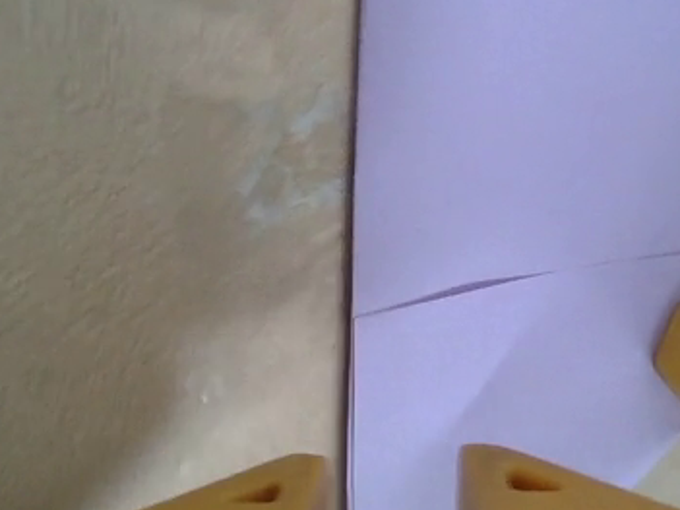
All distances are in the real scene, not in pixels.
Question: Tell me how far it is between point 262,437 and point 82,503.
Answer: Around 27 millimetres.

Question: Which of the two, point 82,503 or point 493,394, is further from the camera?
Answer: Point 493,394.

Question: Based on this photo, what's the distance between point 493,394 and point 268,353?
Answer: Around 53 millimetres.

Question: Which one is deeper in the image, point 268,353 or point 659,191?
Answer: Point 659,191.

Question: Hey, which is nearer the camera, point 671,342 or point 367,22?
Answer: Point 367,22.

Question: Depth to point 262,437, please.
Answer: Around 113 millimetres.

